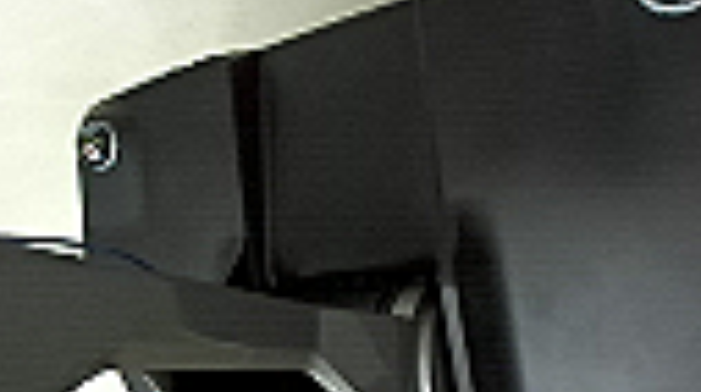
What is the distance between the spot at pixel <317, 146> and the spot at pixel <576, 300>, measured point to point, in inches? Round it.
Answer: Around 10 in
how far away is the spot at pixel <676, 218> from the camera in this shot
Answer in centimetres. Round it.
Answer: Around 32 cm
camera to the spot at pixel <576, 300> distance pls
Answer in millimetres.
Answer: Around 339 mm
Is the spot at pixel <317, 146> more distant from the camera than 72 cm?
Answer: No
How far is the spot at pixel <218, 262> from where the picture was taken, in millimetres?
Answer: Around 477 mm
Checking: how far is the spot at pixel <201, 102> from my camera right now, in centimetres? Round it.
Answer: Around 50 cm
